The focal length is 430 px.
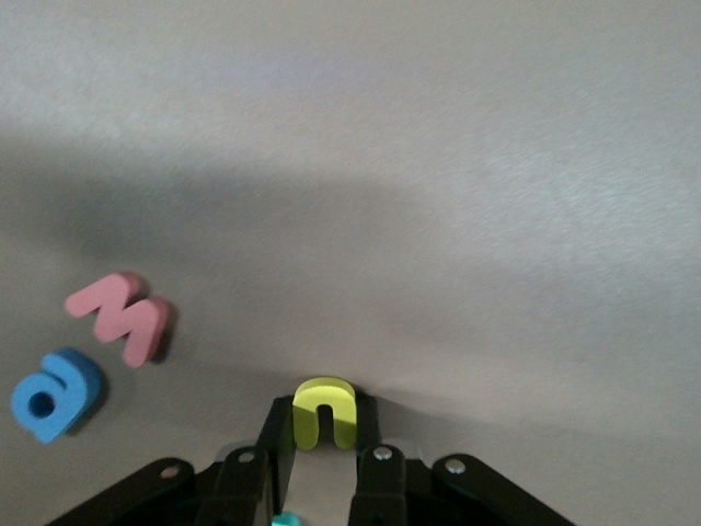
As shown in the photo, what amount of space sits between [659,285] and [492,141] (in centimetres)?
7.6

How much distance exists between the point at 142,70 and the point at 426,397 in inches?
6.11

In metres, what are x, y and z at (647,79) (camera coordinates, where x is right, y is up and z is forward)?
(0.096, 0.060, 0.136)

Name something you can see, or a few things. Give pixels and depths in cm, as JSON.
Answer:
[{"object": "yellow letter", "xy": [324, 391], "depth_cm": 14.6}]

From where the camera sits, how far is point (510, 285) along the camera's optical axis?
0.148 metres

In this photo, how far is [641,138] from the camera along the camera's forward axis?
139 mm

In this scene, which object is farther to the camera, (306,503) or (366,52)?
(306,503)

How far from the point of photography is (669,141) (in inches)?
5.44

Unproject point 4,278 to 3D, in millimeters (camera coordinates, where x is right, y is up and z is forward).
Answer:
(-135, -5, 163)

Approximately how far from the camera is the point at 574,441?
15.4 cm

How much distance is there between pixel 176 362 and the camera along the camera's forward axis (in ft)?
0.530

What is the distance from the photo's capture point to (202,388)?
0.162 meters

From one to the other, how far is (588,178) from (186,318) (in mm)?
151

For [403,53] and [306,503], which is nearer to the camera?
[403,53]

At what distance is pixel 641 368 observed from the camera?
0.487ft

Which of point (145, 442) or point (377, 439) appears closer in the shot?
point (377, 439)

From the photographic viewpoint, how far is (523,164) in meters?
0.143

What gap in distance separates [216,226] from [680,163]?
160mm
